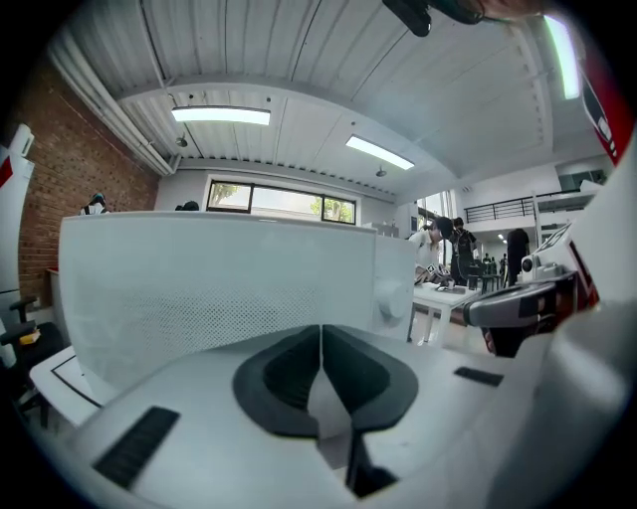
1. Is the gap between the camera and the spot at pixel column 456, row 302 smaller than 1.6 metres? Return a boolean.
true
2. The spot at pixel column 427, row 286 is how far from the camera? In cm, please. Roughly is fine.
129 centimetres
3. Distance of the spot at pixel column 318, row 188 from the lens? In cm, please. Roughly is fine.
323 centimetres
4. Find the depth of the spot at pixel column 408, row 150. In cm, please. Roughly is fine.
201 centimetres
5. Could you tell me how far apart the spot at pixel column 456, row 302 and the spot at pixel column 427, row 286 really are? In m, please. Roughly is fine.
0.51 metres
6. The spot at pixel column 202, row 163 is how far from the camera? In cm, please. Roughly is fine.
221 centimetres
